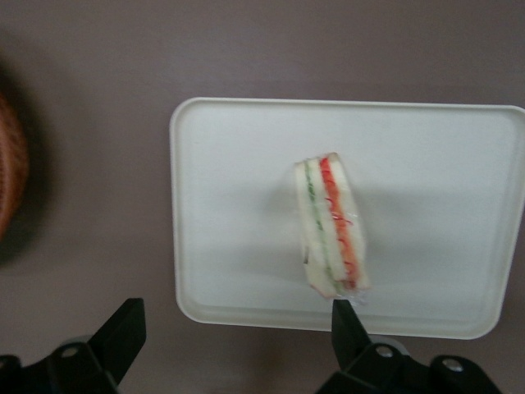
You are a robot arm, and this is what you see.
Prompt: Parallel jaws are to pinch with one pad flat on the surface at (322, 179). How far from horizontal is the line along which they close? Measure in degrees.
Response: 50°

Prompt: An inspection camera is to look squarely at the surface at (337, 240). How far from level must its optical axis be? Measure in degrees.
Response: 73°

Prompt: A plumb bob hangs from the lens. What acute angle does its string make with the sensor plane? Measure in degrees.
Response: 77°

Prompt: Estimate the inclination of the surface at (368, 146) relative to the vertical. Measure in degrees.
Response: 90°

